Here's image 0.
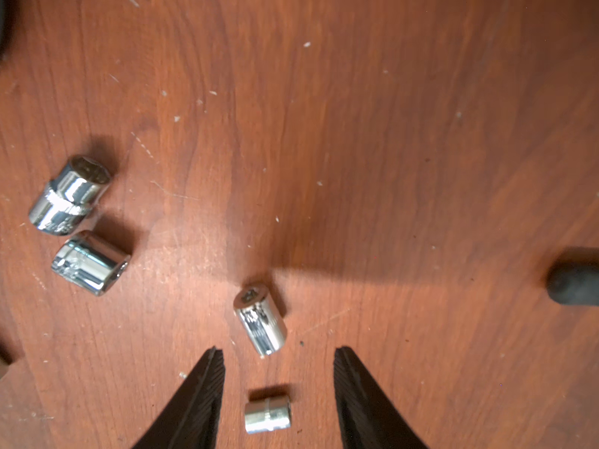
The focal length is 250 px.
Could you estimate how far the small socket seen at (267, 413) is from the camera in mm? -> I'd estimate 136 mm.
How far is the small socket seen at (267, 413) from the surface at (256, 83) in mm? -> I'd say 150 mm.
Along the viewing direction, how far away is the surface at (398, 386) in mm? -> About 150 mm.
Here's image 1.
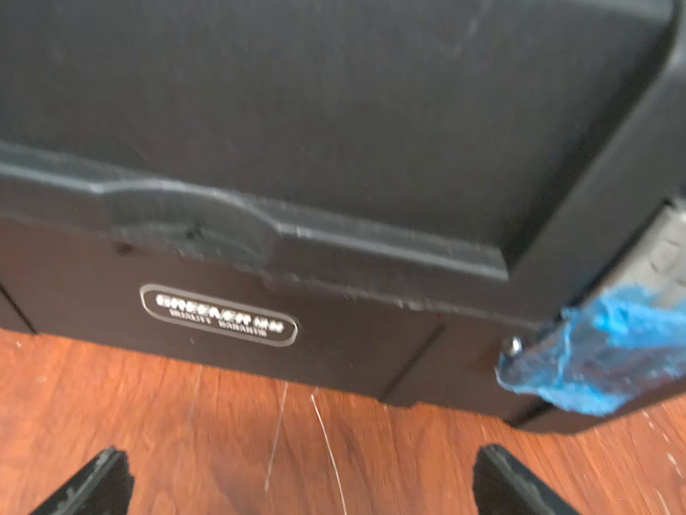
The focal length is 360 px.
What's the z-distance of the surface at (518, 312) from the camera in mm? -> 112 mm from the camera.
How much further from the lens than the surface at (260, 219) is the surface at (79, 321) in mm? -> 50 mm, approximately.
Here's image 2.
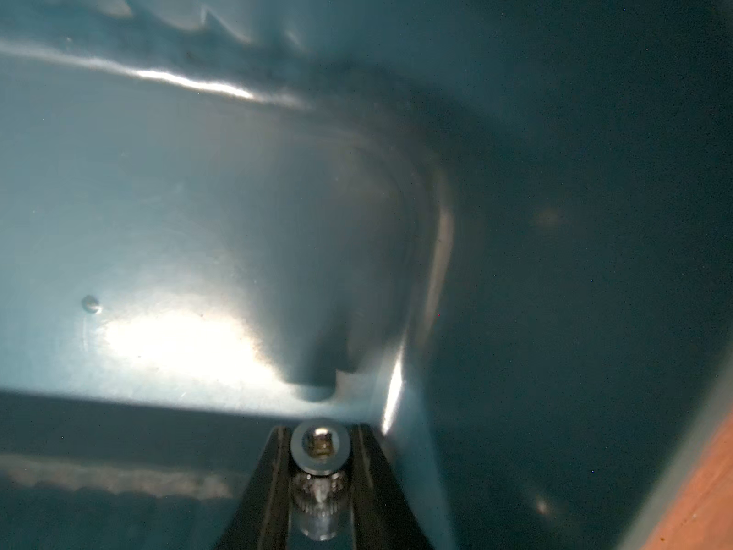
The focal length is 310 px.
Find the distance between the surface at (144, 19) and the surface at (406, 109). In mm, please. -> The distance is about 67 mm.
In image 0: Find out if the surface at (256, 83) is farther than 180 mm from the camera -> Nope
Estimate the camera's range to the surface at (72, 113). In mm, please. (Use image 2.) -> 71 mm from the camera.
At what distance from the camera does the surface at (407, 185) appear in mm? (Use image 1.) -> Around 92 mm.
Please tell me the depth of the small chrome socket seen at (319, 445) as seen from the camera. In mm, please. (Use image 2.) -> It's roughly 82 mm from the lens.
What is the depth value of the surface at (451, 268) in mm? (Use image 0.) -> Estimated at 125 mm.
